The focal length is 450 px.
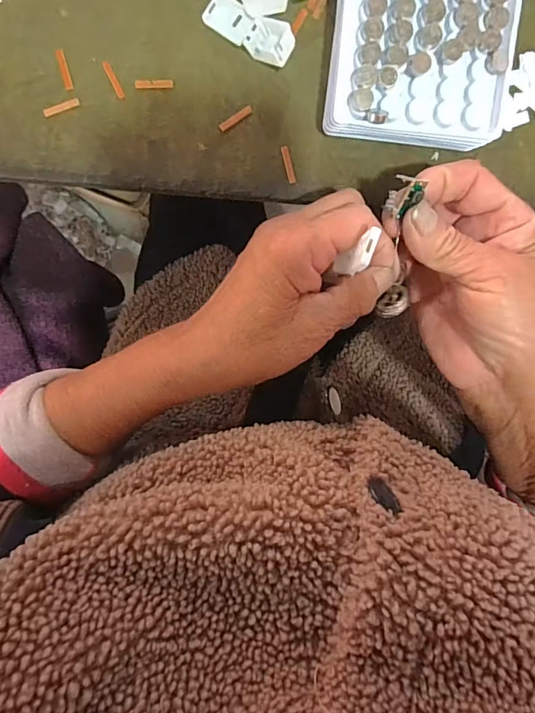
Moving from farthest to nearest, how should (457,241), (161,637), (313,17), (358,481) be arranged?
(313,17) > (457,241) > (358,481) > (161,637)

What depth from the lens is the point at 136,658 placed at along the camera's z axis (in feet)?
0.530

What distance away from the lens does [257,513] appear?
0.177 m

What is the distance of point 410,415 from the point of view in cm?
35.4

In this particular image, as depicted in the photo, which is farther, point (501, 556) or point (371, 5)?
point (371, 5)

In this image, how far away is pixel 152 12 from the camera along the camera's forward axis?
0.263 meters

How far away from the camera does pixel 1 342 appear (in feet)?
1.471

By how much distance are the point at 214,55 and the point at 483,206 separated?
0.180 meters

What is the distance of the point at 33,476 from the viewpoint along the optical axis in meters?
0.257

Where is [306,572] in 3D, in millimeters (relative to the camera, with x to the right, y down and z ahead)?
(15, 85, 176)

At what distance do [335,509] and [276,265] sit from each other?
11.3 centimetres

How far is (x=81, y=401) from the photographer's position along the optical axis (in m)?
0.255

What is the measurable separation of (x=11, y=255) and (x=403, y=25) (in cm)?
43.3

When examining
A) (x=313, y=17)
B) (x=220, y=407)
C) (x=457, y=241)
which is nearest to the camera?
(x=457, y=241)

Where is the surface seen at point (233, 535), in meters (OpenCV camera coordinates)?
(-0.013, 0.069, 0.174)

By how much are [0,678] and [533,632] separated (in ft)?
0.601

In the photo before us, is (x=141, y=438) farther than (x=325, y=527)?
Yes

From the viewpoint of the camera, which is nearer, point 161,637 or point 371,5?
point 161,637

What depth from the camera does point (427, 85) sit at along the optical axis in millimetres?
247

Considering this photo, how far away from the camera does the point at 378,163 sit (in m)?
0.282

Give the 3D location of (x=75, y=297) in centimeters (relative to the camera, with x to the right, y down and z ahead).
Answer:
(-21.5, -6.6, 50.3)

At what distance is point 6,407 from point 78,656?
6.05 inches

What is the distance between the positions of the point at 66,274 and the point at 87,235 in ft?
1.444
